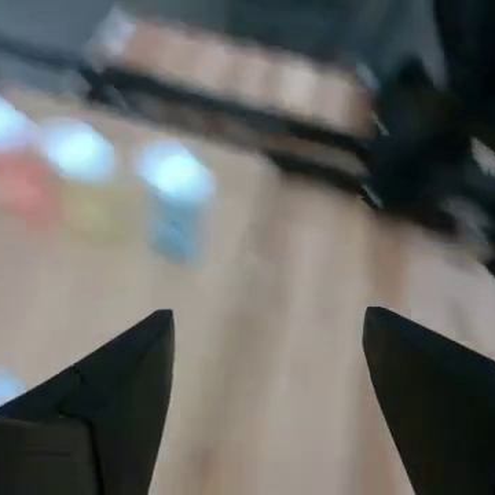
axial distance tip to the pale bluish bottle seen at 179,179	100mm
gap fingertips the pale translucent bottle seen at 79,151	133mm
finger alignment to the pale bluish bottle seen at 179,179	32mm to the left / 18mm up
